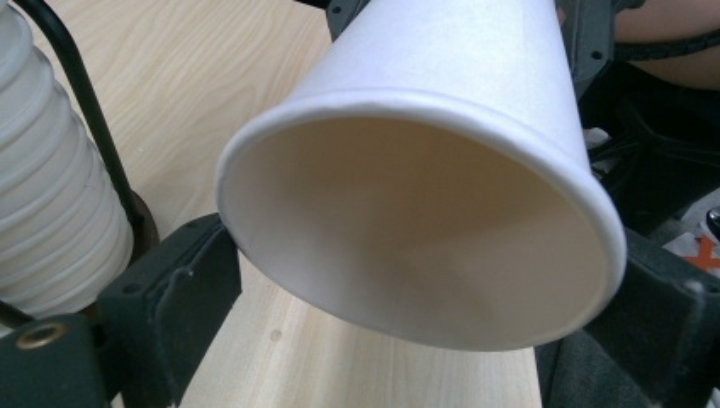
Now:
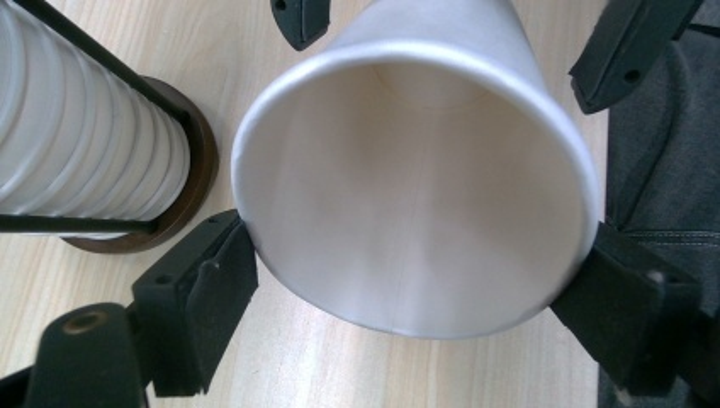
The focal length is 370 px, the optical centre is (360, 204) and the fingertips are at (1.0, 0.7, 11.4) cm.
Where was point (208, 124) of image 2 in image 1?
[157, 234]
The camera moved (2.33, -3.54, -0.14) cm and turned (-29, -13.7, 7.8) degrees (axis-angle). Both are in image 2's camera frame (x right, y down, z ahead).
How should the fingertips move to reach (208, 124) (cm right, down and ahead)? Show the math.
Same point in image 1: (157, 234)
Lens distortion: small
With the camera's turn undone = (157, 234) rotated by (29, 13.7, -7.8) degrees = (245, 65)
Shift in y = 65 − 124 = -59 px
Pixels from centre = 65 − 204 = -139 px
Depth = (focal length × move down − pixels from centre × move ahead) / shift = (370 × (-3.54) − (-139) × (-0.14)) / (-59) = (-1309.8 − 19.46) / (-59) = -1329.26 / (-59) = 22.5 cm
Right of the camera = (x − centre x) × depth / focal length = (208 − 360) × 22.5 / 370 = -9.2 cm
Down from the camera = (y − centre y) × depth / focal length = (124 − 204) × 22.5 / 370 = -4.9 cm
Offset = (right, down, depth) − fingertips = (-9.2, -4.9, 22.5) − (1.0, 0.7, 11.4) = (-10.2, -5.6, 11.1) cm
Is that point where the fingertips would close? no
